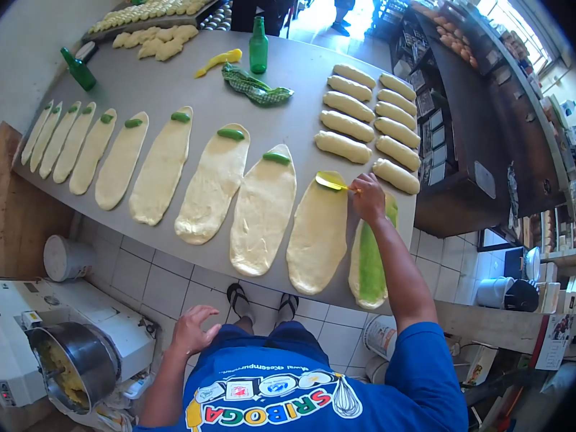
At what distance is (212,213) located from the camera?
521mm

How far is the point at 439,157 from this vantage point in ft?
3.674

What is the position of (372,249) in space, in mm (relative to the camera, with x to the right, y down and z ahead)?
(225, 87, 556)

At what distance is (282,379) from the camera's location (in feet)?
0.851

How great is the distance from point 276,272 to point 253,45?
858 mm

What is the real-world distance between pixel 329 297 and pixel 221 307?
39.32 inches

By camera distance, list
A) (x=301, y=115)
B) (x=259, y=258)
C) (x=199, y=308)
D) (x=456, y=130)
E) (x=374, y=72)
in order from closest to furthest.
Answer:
(x=199, y=308) < (x=259, y=258) < (x=301, y=115) < (x=374, y=72) < (x=456, y=130)

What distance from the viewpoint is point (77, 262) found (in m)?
1.174

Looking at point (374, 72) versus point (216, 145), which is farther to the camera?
point (374, 72)

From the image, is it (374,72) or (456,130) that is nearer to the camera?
(374,72)

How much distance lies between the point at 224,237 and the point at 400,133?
0.612 m

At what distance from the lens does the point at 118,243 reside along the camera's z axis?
1323 mm

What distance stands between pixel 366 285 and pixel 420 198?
1015 millimetres

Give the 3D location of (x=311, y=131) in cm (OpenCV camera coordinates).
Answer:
(7.1, -25.1, 62.0)

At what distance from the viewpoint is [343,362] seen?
1332mm

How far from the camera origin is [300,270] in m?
0.521

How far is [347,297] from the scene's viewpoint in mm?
539

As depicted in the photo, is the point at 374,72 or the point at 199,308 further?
the point at 374,72

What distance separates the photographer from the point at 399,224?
23.18 inches

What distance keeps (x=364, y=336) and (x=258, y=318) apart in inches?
29.94

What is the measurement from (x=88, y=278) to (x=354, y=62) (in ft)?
7.487

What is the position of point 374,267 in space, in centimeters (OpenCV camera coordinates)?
(23.4, 13.7, 55.3)

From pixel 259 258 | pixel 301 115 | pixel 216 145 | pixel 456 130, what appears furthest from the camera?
pixel 456 130
